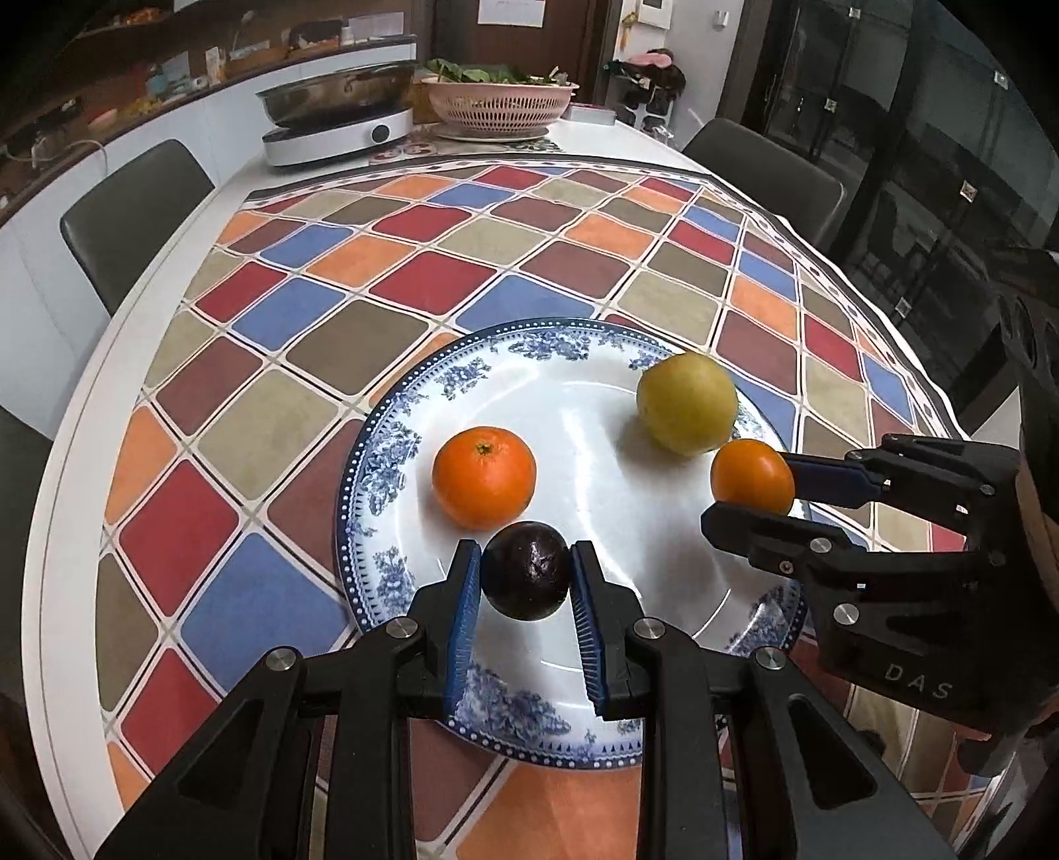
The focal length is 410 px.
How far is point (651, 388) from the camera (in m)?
0.172
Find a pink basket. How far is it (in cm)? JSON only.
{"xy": [502, 108], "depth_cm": 41.4}
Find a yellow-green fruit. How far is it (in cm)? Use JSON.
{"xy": [686, 398], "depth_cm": 16.3}
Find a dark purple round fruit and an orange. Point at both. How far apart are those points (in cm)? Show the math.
Dark purple round fruit: pixel (527, 565), depth ~ 10.6 cm
Orange: pixel (483, 475), depth ~ 14.5 cm
Difference in the image plane ~ 2.7 cm
Depth difference = 14.5 - 10.6 = 3.9 cm
Total distance = sqrt(difference in the image plane**2 + depth difference**2) = sqrt(2.7**2 + 3.9**2) = 4.7 cm
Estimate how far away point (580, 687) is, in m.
0.128
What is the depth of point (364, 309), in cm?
23.9
